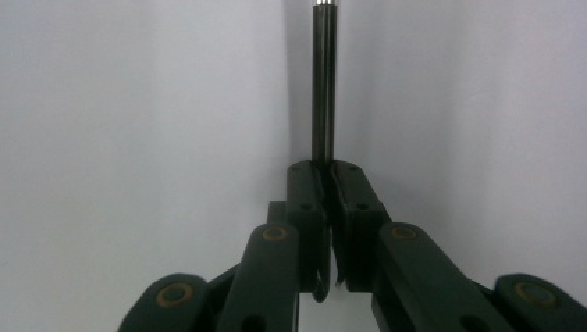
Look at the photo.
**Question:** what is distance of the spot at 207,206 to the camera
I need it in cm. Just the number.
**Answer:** 11.3

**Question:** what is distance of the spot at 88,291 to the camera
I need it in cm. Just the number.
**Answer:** 11.7

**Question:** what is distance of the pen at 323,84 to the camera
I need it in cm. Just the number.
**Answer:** 8.4

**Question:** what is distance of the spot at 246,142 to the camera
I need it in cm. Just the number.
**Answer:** 10.9

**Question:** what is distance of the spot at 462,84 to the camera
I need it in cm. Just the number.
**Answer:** 11.0

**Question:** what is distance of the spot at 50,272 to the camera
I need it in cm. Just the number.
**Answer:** 11.4

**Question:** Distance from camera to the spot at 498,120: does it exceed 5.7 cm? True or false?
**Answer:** true

